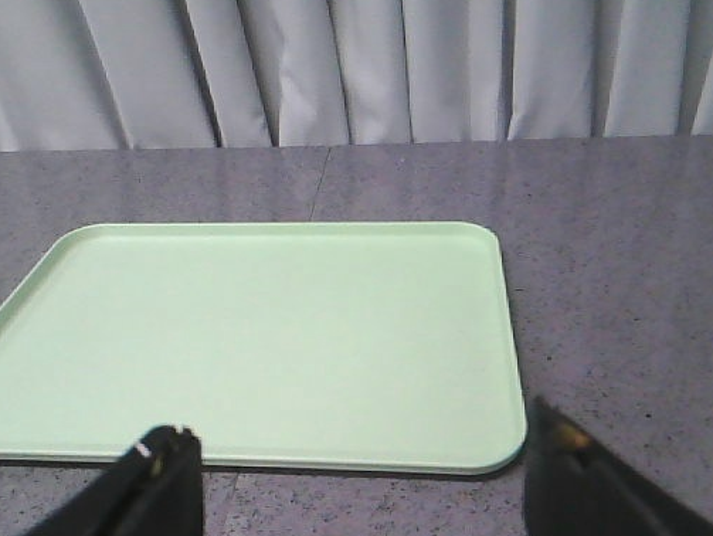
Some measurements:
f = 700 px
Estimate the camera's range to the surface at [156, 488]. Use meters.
0.093 meters.
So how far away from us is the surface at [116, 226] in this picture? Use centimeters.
62.2 centimeters.
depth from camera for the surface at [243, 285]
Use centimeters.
54.3 centimeters.
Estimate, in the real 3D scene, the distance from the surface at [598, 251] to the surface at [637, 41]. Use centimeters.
26.5 centimeters.
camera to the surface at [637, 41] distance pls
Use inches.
27.9 inches.
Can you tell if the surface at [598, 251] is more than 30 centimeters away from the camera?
Yep.
